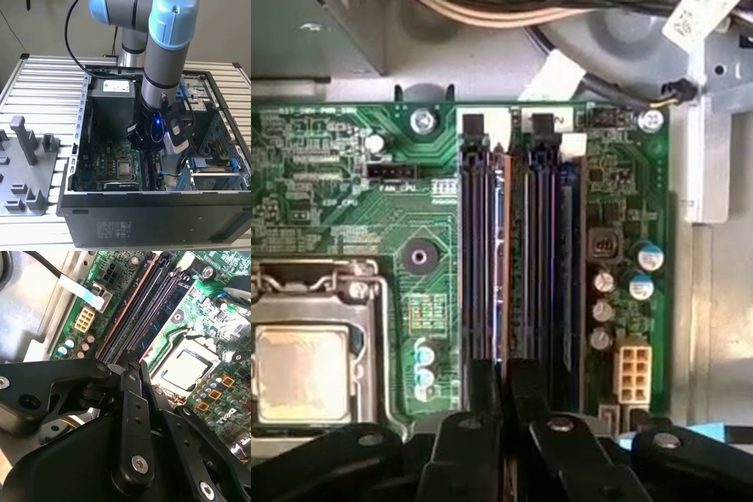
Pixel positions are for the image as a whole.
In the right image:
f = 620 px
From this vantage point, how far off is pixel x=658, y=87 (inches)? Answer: 8.1
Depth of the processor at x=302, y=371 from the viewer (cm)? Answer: 19.7
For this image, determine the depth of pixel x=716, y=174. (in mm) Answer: 208
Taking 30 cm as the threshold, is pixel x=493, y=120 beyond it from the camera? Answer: No.
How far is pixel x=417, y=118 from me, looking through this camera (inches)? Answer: 7.6
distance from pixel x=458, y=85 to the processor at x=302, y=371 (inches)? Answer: 4.2
